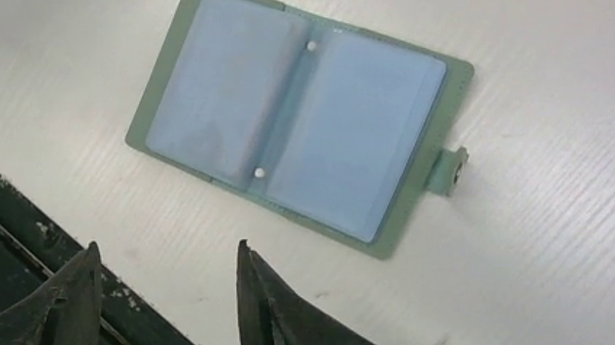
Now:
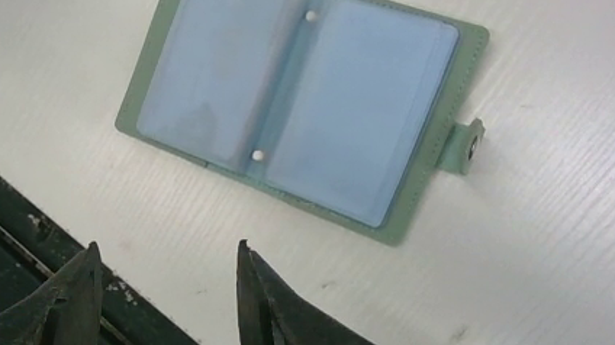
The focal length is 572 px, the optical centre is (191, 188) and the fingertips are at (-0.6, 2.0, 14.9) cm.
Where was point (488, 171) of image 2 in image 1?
[470, 194]
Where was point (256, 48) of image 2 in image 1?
[260, 73]
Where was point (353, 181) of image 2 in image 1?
[347, 200]
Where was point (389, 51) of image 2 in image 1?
[383, 81]
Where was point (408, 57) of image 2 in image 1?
[400, 87]
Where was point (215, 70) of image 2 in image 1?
[221, 92]
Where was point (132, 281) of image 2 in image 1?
[136, 288]
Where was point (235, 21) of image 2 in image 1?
[242, 47]
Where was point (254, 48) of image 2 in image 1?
[259, 73]
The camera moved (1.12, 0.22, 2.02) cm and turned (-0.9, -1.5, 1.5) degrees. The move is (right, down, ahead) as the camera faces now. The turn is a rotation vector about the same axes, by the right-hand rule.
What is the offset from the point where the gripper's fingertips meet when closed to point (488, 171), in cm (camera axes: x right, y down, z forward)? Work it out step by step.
In image 1: (470, 194)
Lens distortion: small
Without the rotation = (470, 194) rotated by (0.9, 1.5, -1.5) degrees = (489, 177)
Parallax in y = 177 - 171 = 6 px, too small to triangulate
Depth ≈ 25.2 cm
Right of the camera = (x - centre x) × depth / focal length = (488 - 191) × 25.2 / 572 = 13.1 cm
Down from the camera = (y - centre y) × depth / focal length = (171 - 188) × 25.2 / 572 = -0.7 cm
From the fingertips = (right, down, depth) - fingertips = (13.1, -0.7, 25.2) - (-0.6, 2.0, 14.9) = (13.7, -2.7, 10.3) cm
Would closing now pinch that exact spot? no
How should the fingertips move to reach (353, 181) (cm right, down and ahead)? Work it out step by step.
In image 1: (347, 200)
Lens distortion: small, but there's too little parallax to triangulate reliably
Depth ≈ 26.4 cm
Right of the camera = (x - centre x) × depth / focal length = (353 - 191) × 26.4 / 572 = 7.5 cm
Down from the camera = (y - centre y) × depth / focal length = (181 - 188) × 26.4 / 572 = -0.3 cm
From the fingertips = (right, down, depth) - fingertips = (7.5, -0.3, 26.4) - (-0.6, 2.0, 14.9) = (8.1, -2.3, 11.5) cm
Would closing now pinch that exact spot? no
